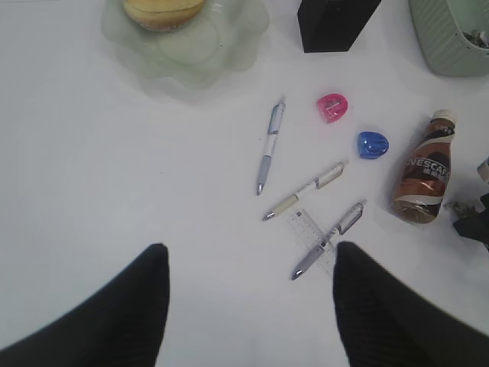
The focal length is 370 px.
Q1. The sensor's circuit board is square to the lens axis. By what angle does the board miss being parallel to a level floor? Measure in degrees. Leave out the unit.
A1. 16

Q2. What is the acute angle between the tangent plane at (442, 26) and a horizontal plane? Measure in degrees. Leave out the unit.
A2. 86

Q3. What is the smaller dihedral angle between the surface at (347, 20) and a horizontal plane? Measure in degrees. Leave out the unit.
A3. 89

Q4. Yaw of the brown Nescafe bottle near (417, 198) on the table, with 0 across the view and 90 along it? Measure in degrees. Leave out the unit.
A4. 64

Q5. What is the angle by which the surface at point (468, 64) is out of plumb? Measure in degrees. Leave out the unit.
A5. 8

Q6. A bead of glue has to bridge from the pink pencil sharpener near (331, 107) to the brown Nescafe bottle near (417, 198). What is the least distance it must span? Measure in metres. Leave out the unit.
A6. 0.102

